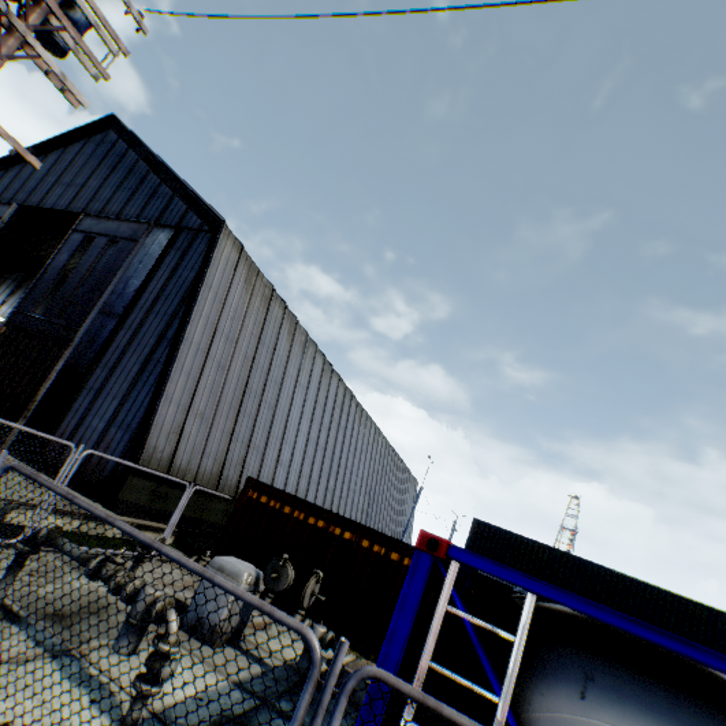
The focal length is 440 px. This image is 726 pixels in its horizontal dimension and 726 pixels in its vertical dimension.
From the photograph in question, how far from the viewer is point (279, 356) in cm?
2166

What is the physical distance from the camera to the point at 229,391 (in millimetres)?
17690

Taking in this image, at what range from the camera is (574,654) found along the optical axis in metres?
2.71

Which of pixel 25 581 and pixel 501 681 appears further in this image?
pixel 25 581

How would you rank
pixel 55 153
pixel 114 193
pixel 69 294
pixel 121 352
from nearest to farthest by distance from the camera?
pixel 121 352 < pixel 69 294 < pixel 114 193 < pixel 55 153

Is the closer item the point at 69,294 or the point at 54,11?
the point at 54,11

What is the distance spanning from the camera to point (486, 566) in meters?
2.90

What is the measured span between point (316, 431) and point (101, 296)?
1344 centimetres

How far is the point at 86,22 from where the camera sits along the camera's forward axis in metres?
7.56

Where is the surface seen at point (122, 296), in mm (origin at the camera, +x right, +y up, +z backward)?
(-9684, 2643, -17445)

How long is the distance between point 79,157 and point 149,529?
20916mm

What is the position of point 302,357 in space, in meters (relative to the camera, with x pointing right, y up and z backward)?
(-3.34, 0.23, -23.95)

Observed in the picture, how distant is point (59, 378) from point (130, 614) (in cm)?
1467

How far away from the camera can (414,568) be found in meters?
3.01

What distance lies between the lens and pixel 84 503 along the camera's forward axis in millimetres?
3551

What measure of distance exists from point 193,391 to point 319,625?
10387 millimetres

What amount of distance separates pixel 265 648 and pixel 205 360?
10389 mm

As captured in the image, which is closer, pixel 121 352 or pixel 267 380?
pixel 121 352

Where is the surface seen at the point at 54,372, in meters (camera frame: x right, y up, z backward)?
(-11.76, -0.40, -16.30)

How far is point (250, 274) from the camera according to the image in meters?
19.1

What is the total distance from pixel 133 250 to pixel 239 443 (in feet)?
30.2

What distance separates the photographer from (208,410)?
16.5 m

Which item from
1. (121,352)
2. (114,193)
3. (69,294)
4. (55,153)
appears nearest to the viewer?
(121,352)
